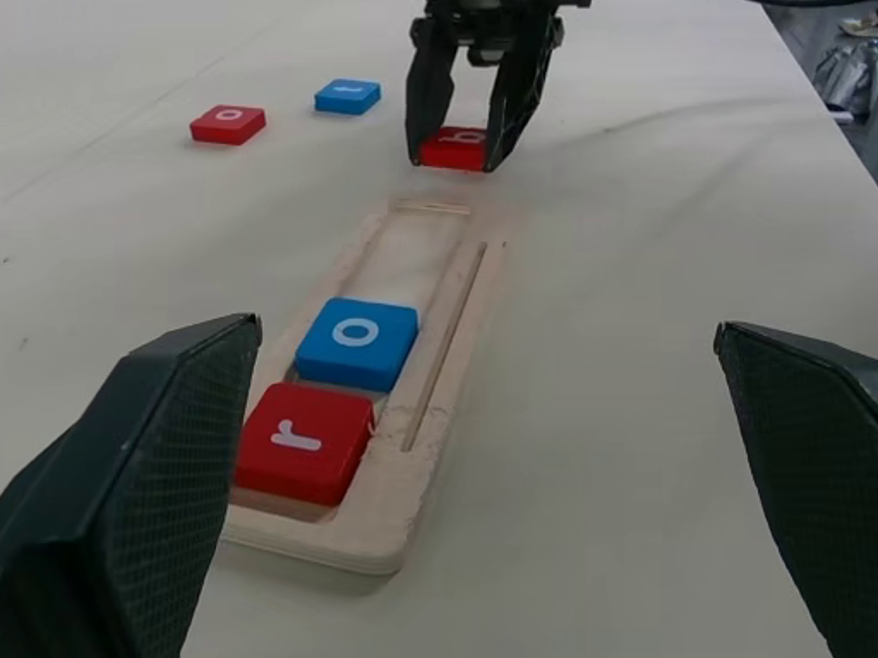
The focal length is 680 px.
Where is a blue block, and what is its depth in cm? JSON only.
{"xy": [347, 93], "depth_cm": 40.6}
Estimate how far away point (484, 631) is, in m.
0.149
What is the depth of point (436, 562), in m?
0.163
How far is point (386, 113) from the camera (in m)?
0.402
